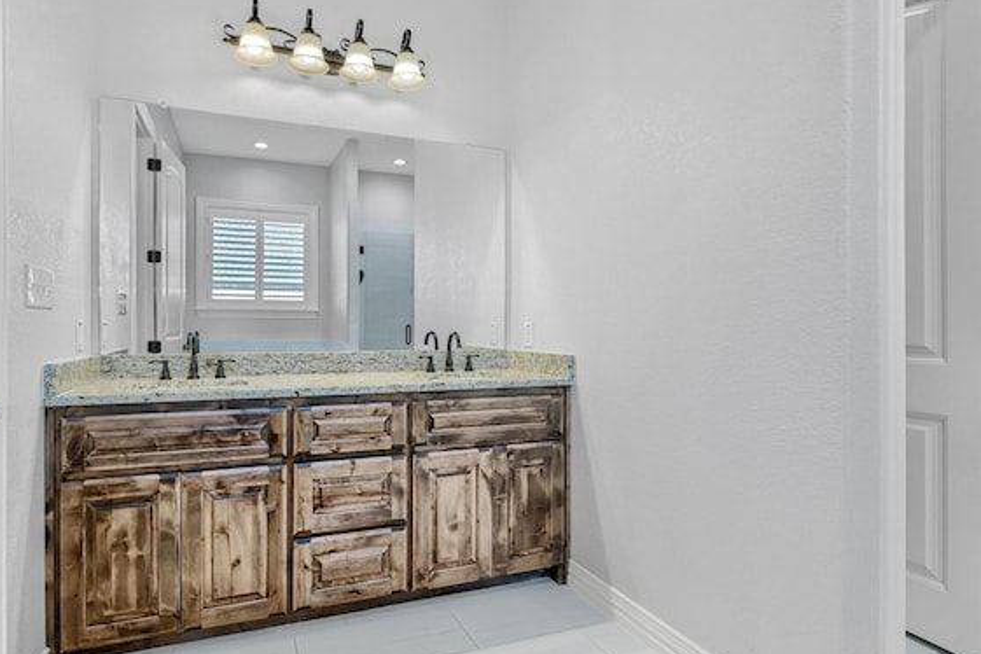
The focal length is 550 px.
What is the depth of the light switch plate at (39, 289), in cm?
159.7
